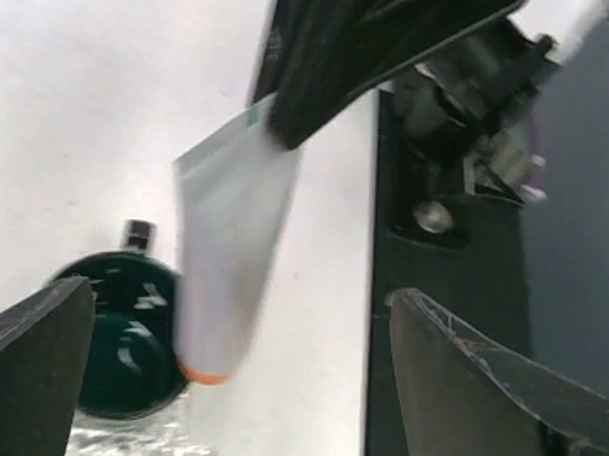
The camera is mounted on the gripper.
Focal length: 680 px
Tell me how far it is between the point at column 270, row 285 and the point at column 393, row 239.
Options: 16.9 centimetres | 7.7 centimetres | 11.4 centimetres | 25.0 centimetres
11.4 centimetres
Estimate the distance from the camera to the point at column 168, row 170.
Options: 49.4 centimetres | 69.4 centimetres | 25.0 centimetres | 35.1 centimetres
49.4 centimetres
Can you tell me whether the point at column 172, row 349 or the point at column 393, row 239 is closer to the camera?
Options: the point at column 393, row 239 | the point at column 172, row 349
the point at column 172, row 349
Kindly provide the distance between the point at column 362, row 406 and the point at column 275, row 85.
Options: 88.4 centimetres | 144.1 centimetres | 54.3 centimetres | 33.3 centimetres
33.3 centimetres
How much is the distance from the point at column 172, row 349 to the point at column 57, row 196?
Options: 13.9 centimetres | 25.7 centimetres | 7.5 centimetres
13.9 centimetres
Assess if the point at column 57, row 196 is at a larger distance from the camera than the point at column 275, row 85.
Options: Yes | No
Yes
